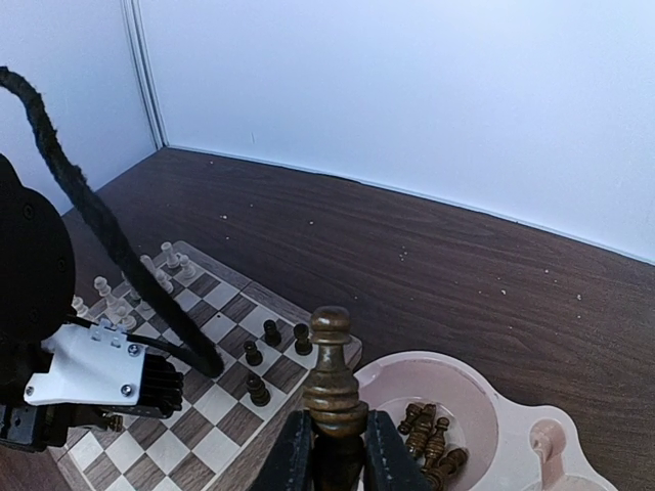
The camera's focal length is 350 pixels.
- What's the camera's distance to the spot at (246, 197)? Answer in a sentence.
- The spot at (246, 197) has a depth from the camera of 562 mm.
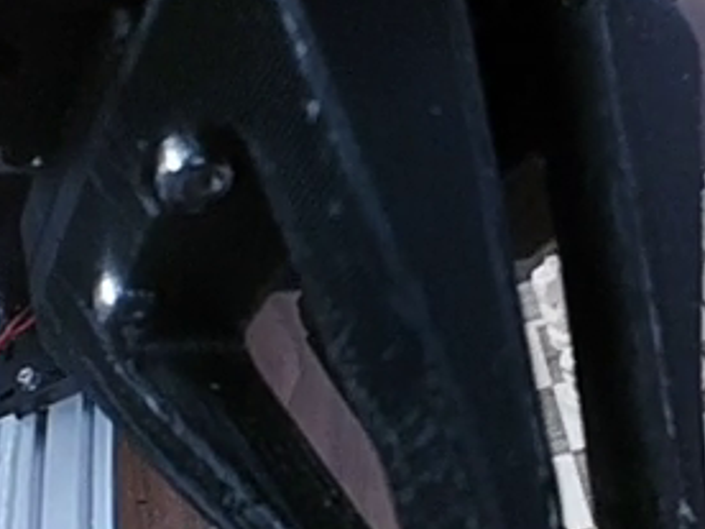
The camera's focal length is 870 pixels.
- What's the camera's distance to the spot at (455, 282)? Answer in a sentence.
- The spot at (455, 282) has a depth from the camera of 64 mm.
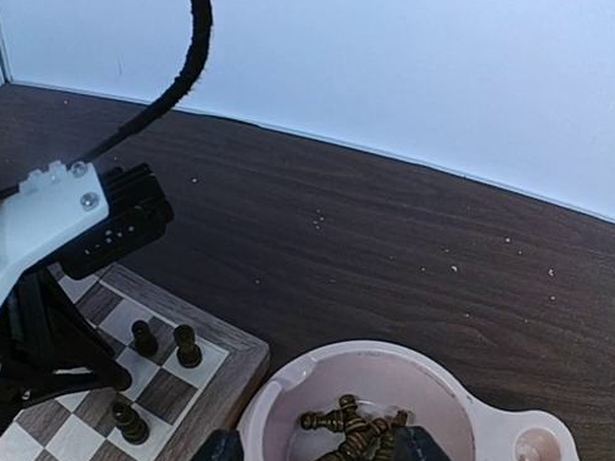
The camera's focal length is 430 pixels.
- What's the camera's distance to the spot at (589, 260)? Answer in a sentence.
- The spot at (589, 260) has a depth from the camera of 410 mm.
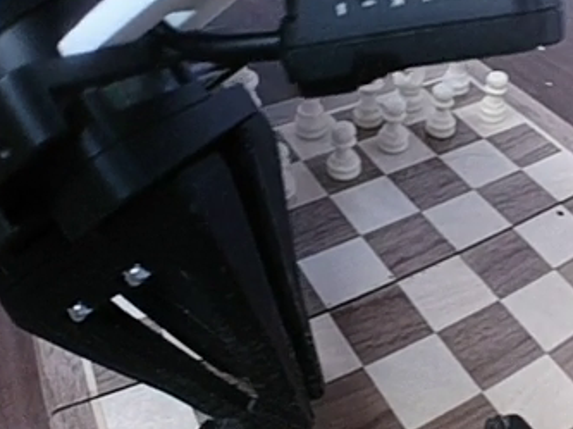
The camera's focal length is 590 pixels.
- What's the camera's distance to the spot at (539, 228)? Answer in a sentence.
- The spot at (539, 228) has a depth from the camera of 243 mm.
